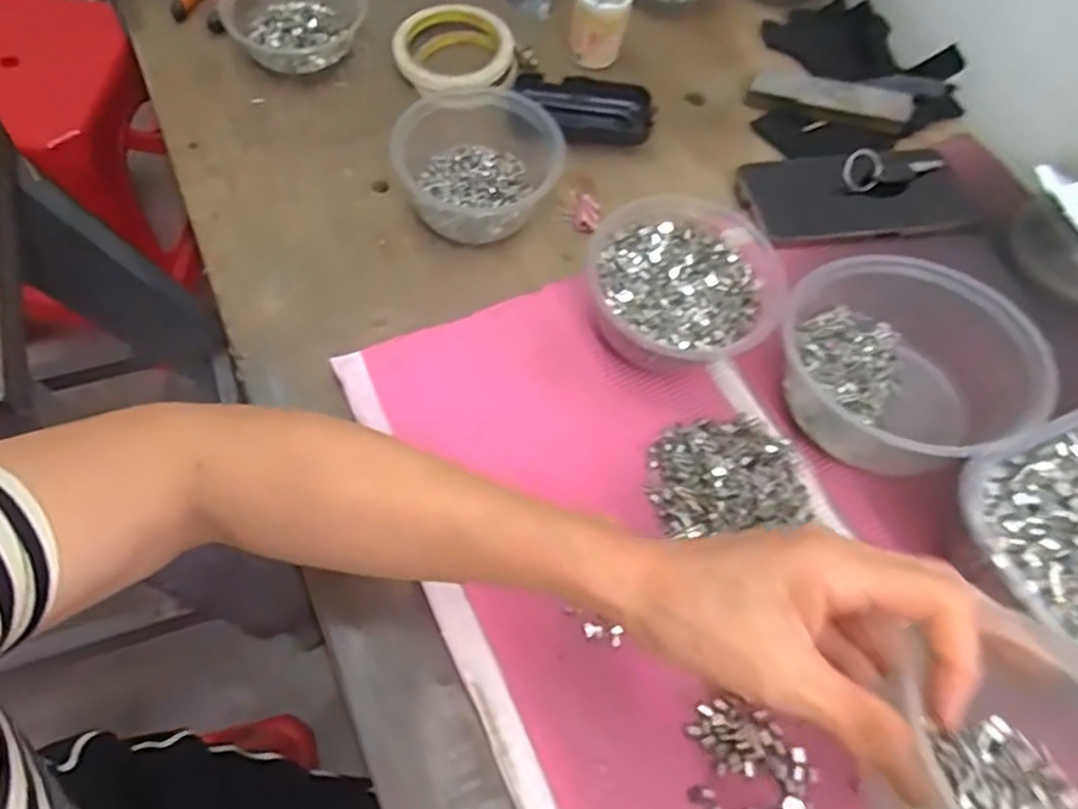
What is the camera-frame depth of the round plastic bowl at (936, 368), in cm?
44.3
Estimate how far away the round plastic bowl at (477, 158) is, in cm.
54.2
